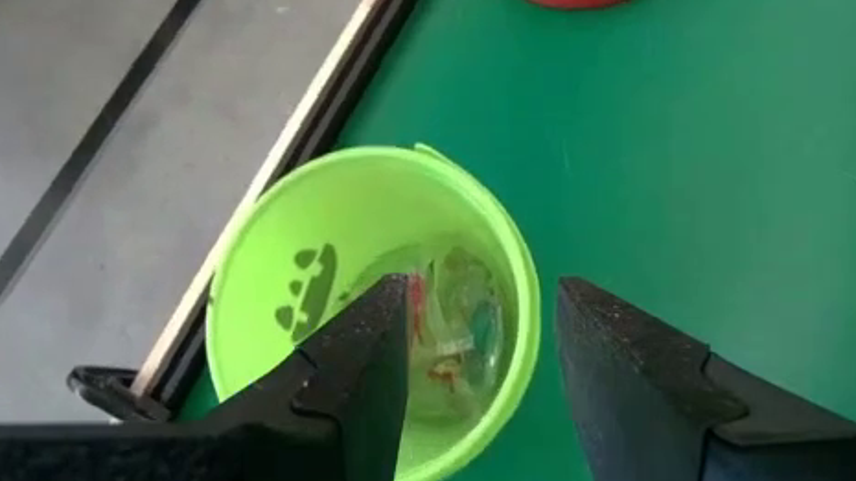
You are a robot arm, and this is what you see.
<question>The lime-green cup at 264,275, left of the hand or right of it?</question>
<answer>left</answer>
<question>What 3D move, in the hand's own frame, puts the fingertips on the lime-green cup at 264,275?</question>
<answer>3.8 inches left, 3.4 inches down and 7.0 inches forward</answer>
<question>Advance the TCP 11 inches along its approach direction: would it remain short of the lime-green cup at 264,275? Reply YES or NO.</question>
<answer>NO</answer>
